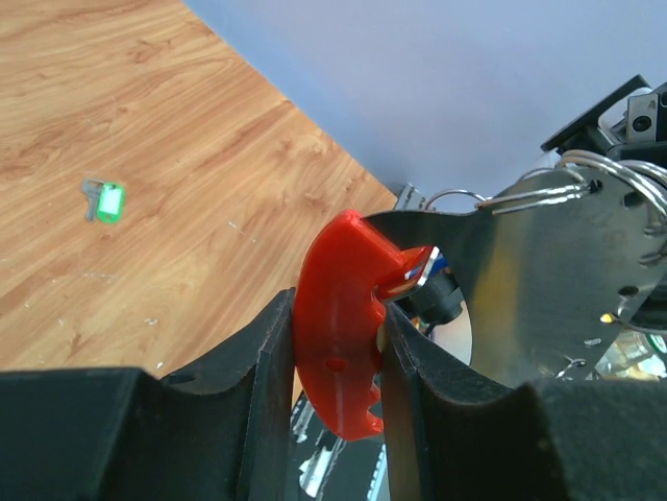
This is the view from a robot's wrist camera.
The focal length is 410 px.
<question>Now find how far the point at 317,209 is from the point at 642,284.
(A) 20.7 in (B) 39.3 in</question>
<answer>A</answer>
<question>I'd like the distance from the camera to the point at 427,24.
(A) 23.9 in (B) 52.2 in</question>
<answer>A</answer>
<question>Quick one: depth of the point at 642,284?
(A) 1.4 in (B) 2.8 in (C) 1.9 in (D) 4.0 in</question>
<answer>D</answer>
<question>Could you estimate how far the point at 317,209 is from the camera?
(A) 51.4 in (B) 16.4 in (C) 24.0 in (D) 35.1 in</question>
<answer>C</answer>
